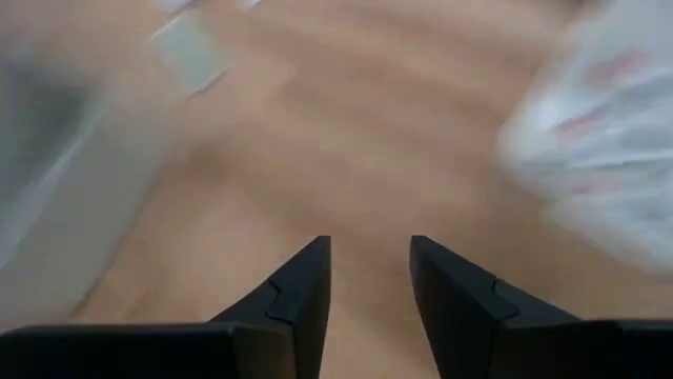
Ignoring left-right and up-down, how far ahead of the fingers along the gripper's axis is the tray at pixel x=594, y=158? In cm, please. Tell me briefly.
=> Approx. 12.2 cm.
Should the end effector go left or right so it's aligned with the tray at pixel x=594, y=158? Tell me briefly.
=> For the tray at pixel x=594, y=158, it's right.
